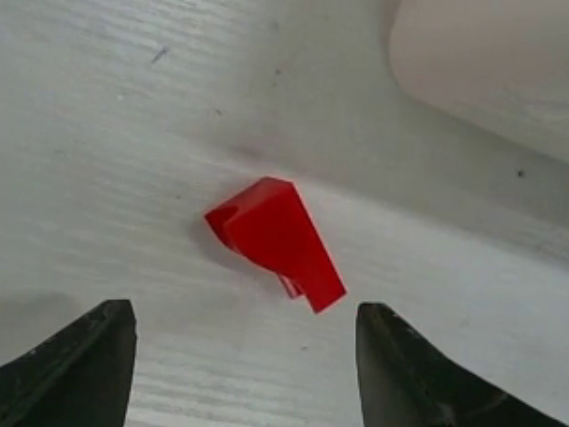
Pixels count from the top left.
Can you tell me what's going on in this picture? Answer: Two dark gripper fingers reach in from the bottom of the view toward a small red object on a pale, scuffed surface, with part of a whitish rounded object in the top right corner.
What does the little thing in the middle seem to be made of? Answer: It looks like it's made of plastic.
Taking the spot at pixel <277, 132> as the reference, how far behind it is the spot at pixel <502, 309> in depth (millimeters)? Answer: 36 mm
Tell me the distance between the point near <276, 244> and the spot at pixel <504, 120>. Measure in millimeters. Answer: 62 mm
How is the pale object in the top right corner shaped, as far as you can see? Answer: The part in view has a smooth, rounded corner.
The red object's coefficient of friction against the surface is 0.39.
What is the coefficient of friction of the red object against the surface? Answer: Its coefficient of friction is 0.39.
